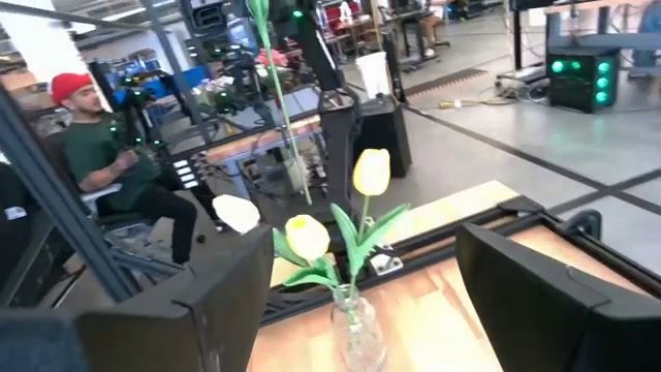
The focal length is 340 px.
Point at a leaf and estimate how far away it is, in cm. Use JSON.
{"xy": [308, 275], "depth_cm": 34.1}
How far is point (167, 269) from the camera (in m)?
0.535
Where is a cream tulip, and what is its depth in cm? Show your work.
Position in the image: (370, 171)
Opposite edges: (371, 149), (371, 195)
Span in the image = 195 − 149 = 46 px
Physical span ≈ 4.7 cm
Distance = focal length × physical span / span in the image = 340 × 4.7 / 46 = 34.7 cm
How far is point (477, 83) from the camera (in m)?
4.435
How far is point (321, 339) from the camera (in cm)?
54.7
